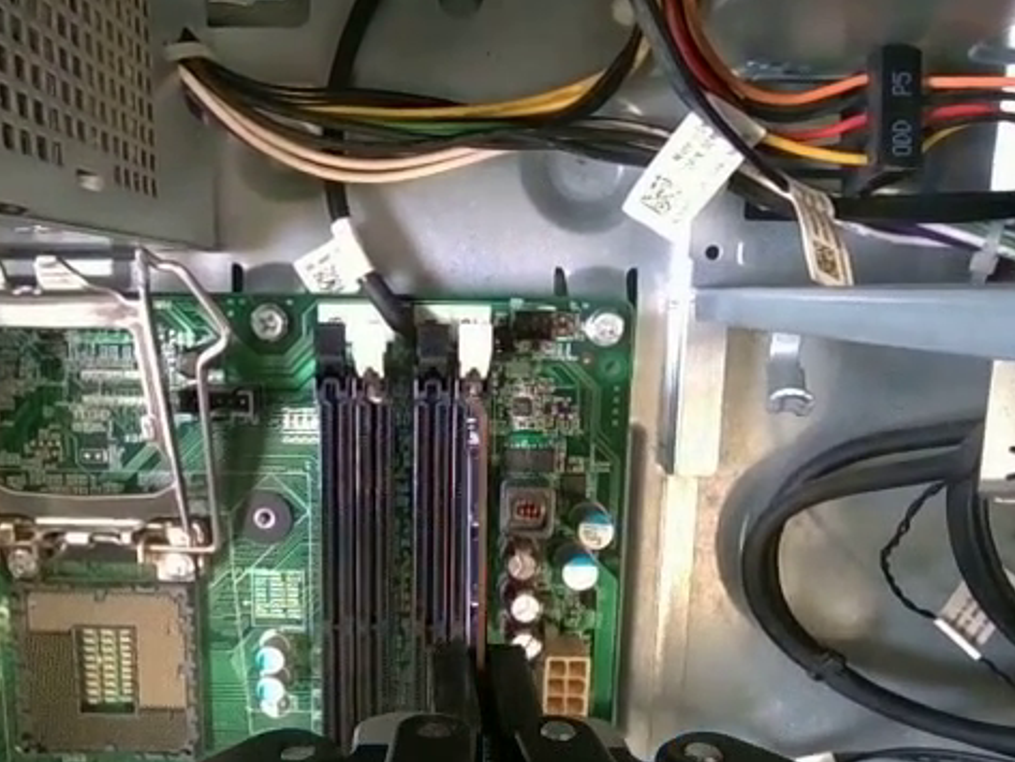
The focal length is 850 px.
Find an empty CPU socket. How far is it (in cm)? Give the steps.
Location: (108, 666)
Endpoints: (20, 670), (194, 670)
Span in the image = 194 - 20 = 174 px
Actual span ≈ 4.1 cm
Distance = focal length · actual span / span in the image = 850 · 4.1 / 174 = 20.0 cm
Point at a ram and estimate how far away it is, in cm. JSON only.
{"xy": [473, 535], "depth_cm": 18.3}
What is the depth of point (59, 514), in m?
0.184
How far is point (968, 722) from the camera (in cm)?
19.1
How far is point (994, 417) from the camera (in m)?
0.142
